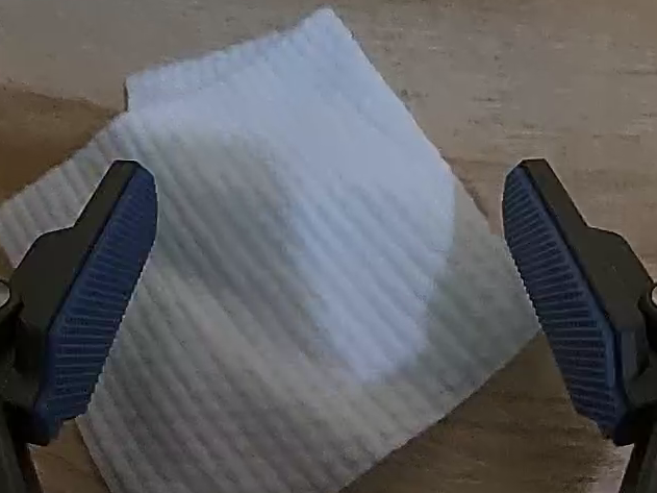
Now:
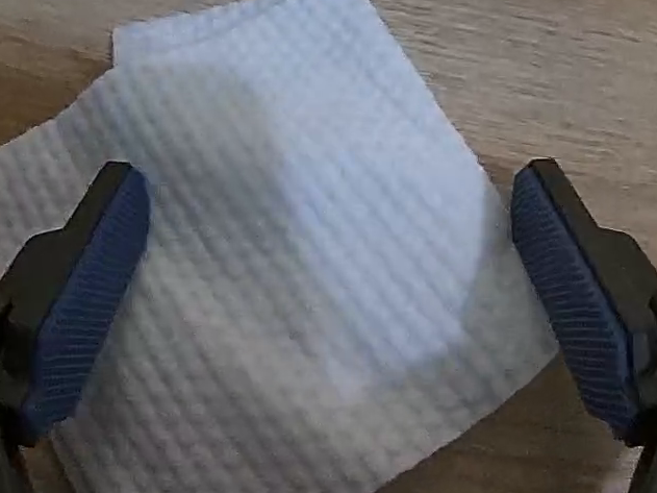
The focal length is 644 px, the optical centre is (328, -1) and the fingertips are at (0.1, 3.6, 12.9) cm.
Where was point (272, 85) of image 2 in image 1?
[267, 118]
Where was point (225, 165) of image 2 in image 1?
[227, 190]
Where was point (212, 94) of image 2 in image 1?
[214, 128]
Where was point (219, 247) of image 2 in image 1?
[223, 263]
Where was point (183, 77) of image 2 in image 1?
[189, 116]
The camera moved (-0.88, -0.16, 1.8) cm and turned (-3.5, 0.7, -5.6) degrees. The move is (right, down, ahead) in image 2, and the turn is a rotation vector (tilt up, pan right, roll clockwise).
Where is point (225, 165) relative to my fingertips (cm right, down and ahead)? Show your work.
In image 1: (227, 190)
Lens distortion: too large to triangulate
Depth by eye ≈ 12.4 cm
Right of the camera = (x - centre x) * depth / focal length = (225 - 328) * 12.4 / 644 = -2.0 cm
Down from the camera = (y - centre y) * depth / focal length = (165 - (-1)) * 12.4 / 644 = 3.2 cm
Offset = (right, down, depth) - fingertips = (-2.0, 3.2, 12.4) - (0.1, 3.6, 12.9) = (-2.1, -0.4, -0.5) cm
Between the fingers? maybe
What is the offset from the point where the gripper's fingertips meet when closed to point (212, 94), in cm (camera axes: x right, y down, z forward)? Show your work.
In image 1: (214, 128)
Lens distortion: too large to triangulate
Depth by eye ≈ 13.4 cm
Right of the camera = (x - centre x) * depth / focal length = (212 - 328) * 13.4 / 644 = -2.4 cm
Down from the camera = (y - centre y) * depth / focal length = (94 - (-1)) * 13.4 / 644 = 2.0 cm
Offset = (right, down, depth) - fingertips = (-2.4, 2.0, 13.4) - (0.1, 3.6, 12.9) = (-2.5, -1.6, 0.5) cm
Between the fingers? maybe
